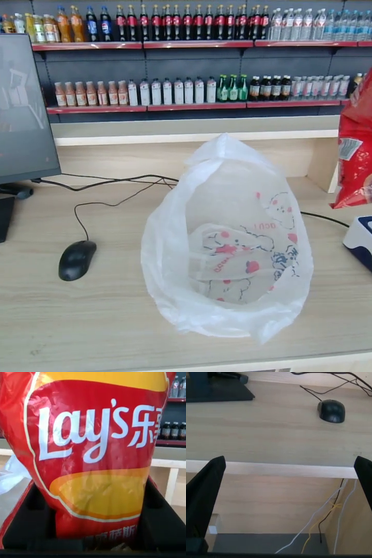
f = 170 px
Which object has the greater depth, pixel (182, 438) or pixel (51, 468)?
pixel (182, 438)
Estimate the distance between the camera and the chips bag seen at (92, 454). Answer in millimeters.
65
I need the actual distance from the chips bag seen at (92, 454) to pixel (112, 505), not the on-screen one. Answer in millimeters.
24
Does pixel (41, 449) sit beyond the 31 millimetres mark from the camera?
yes
